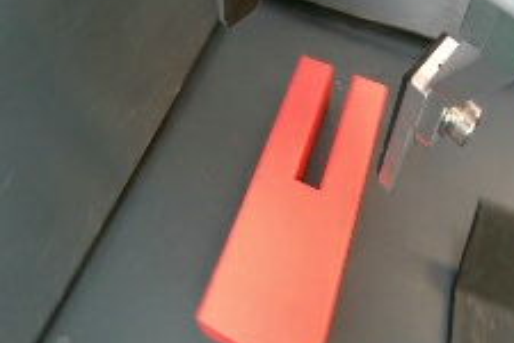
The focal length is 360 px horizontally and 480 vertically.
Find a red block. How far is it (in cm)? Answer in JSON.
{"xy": [270, 296], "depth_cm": 18.3}
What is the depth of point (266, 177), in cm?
21.3
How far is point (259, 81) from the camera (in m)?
0.28
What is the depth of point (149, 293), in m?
0.21
